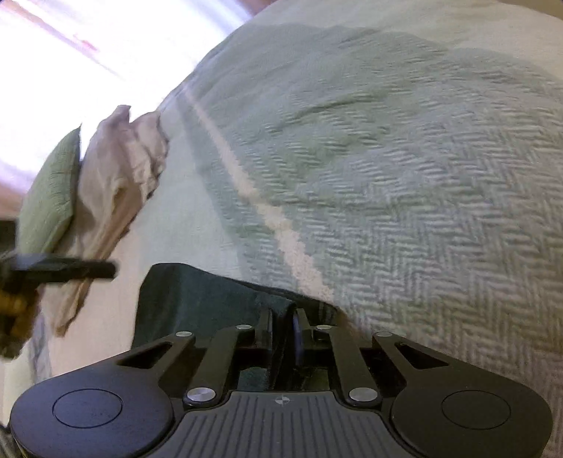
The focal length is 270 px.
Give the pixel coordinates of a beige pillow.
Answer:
(124, 167)

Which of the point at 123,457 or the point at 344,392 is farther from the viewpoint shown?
the point at 344,392

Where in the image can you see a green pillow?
(50, 200)

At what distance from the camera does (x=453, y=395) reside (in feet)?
0.156

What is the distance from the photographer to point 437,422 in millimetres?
40

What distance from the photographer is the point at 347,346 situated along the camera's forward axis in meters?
0.079

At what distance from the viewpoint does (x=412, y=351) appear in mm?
75

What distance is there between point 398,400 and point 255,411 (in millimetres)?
33

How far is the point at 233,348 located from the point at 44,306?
86.1 cm

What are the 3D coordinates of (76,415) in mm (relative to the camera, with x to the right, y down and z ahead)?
(-45, 39, 37)

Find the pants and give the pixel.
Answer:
[194,300]

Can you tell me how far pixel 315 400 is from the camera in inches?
2.07

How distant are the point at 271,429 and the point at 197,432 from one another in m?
0.015

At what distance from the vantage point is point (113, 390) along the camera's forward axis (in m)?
0.049

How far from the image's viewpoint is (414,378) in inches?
2.25

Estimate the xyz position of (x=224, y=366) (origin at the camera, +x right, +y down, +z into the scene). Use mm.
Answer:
(-15, 37, 66)

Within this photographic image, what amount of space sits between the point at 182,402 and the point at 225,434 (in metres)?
0.016

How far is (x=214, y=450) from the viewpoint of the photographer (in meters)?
0.037
